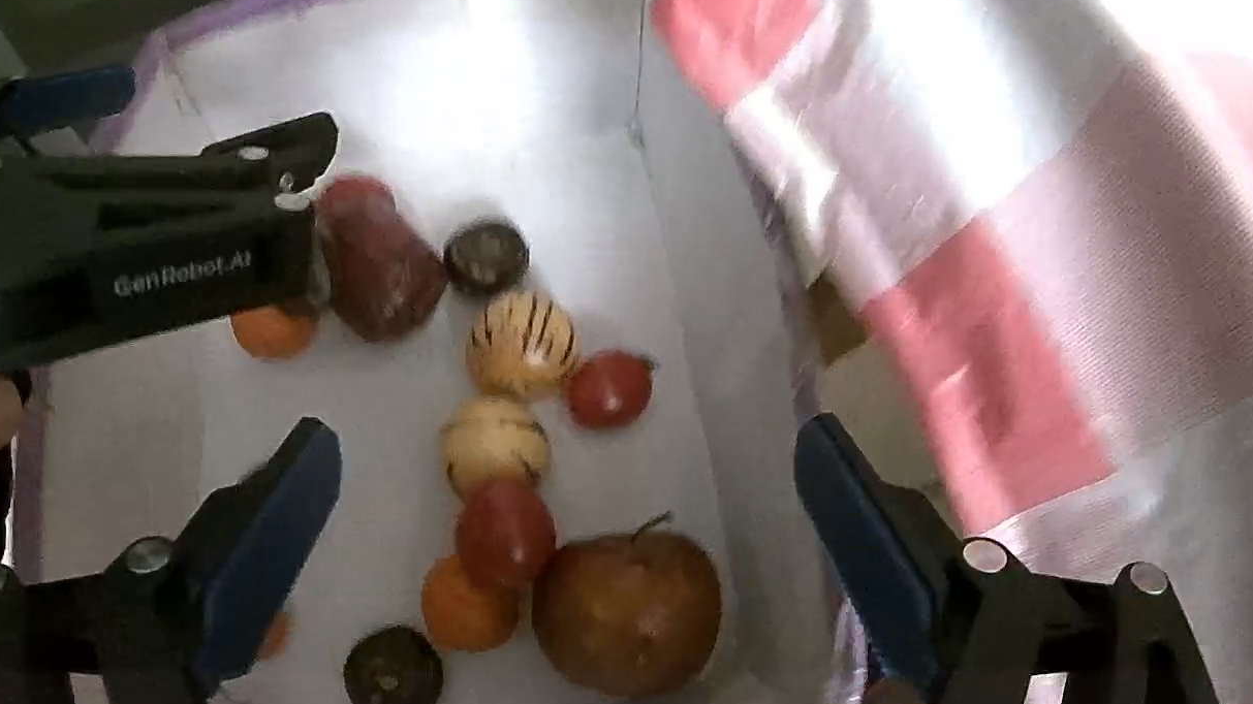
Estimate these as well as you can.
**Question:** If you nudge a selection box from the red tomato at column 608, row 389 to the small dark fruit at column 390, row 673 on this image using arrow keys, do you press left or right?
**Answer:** Left.

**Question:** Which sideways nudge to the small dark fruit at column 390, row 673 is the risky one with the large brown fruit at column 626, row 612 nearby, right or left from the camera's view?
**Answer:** Right.

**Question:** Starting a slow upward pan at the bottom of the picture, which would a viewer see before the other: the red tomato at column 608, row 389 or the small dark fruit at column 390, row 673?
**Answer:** The small dark fruit.

